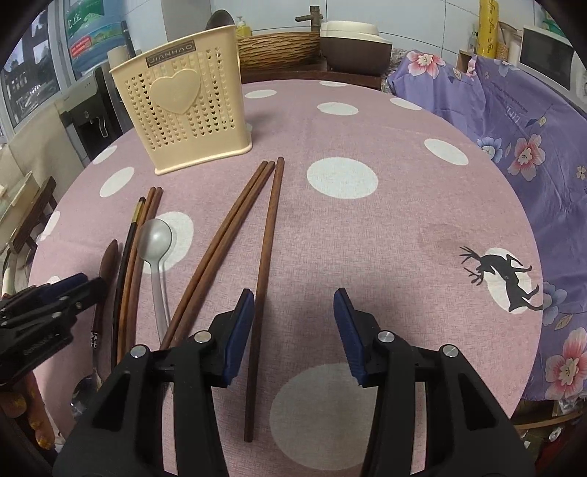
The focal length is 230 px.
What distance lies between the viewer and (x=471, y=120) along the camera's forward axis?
51.8cm

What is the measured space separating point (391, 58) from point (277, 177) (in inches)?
30.07

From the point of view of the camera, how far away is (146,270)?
16.0 cm

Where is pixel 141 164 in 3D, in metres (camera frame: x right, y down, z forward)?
(-0.235, -0.111, 0.276)

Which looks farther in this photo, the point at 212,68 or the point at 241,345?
the point at 212,68

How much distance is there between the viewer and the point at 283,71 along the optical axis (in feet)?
1.971

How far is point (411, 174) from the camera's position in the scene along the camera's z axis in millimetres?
216

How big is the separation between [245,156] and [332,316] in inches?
8.06

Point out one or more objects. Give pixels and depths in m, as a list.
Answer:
- cream utensil holder (183, 106): 0.190 m
- single brown chopstick (266, 250): 0.166 m
- grey spoon (156, 242): 0.163 m

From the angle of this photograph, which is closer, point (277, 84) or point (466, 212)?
point (466, 212)

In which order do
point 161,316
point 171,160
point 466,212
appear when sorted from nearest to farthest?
point 161,316 < point 466,212 < point 171,160

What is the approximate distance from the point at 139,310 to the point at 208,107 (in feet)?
0.681

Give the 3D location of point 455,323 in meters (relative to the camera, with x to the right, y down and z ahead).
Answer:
(0.111, 0.060, 0.118)

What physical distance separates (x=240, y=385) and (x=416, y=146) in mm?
323

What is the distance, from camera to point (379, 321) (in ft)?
0.418

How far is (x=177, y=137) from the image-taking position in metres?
0.218

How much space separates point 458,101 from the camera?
48.3cm

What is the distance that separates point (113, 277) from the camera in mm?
155
